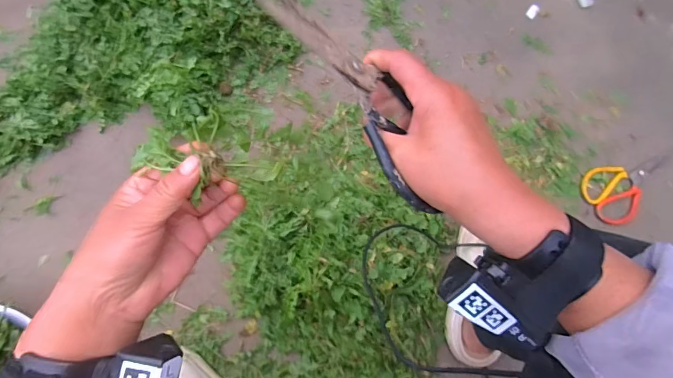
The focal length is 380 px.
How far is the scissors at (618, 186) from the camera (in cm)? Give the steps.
Edges: (581, 176), (668, 160)
Actual size across the view ≈ 16.6 cm
Apparent size = √((668 − 581)² + (176 − 160)²) = 88 px
Distance from the camera = focal length × actual size / apparent size = 380 × 16.6 / 88 = 71.7 cm
